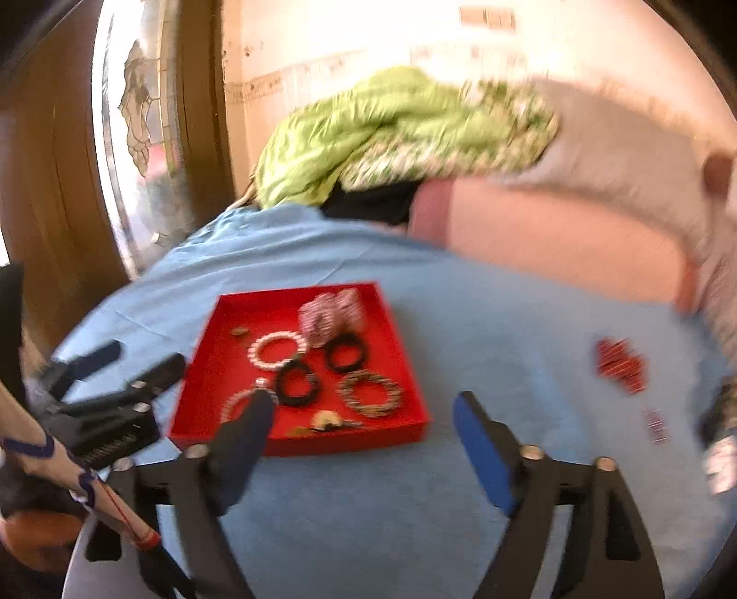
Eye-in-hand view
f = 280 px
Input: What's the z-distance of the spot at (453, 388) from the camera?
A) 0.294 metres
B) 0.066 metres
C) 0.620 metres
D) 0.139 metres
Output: A
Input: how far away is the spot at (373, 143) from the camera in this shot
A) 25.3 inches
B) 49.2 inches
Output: A
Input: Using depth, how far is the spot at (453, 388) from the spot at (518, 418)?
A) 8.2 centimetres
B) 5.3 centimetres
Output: A
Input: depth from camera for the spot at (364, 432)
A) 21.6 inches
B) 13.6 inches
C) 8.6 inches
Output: C
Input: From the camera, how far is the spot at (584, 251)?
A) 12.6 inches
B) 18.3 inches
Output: B
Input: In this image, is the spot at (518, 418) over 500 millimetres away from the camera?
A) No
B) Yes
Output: A
